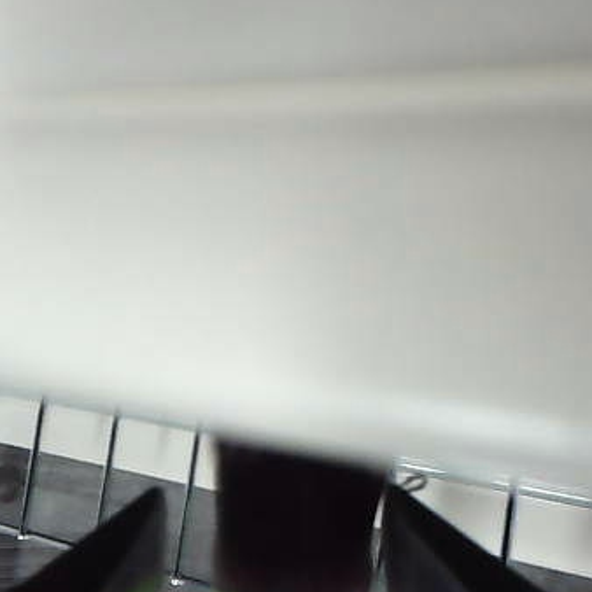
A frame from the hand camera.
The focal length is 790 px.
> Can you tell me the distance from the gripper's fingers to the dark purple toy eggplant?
1.0 cm.
